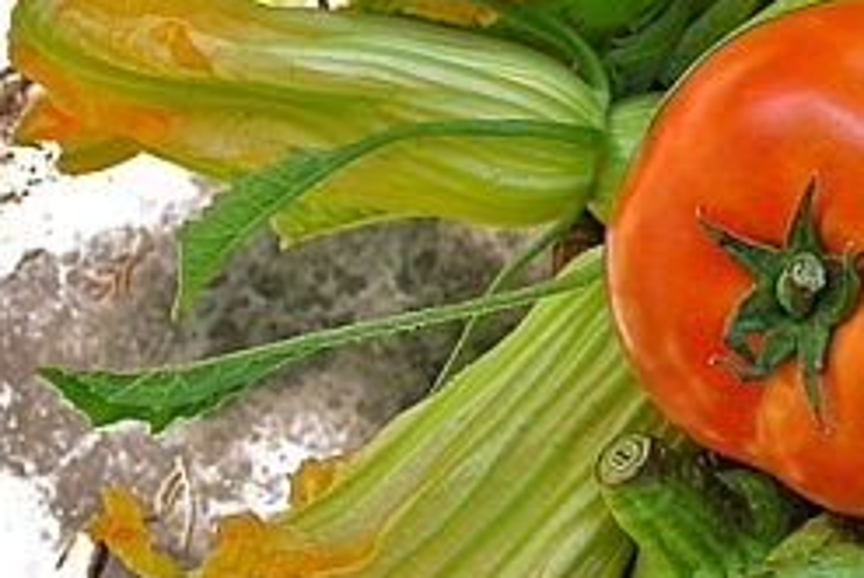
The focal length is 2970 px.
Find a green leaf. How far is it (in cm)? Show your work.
Location: (246, 369)
Edges: (71, 404), (575, 285)
Span in the image = √((575 - 71)² + (404 - 285)²) = 518 px
True span ≈ 7.9 cm
Distance from the camera = focal length · true span / span in the image = 2970 · 7.9 / 518 = 45.3 cm
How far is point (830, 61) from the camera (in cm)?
43.1
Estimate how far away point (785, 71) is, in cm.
43.1
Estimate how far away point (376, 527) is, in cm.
48.4
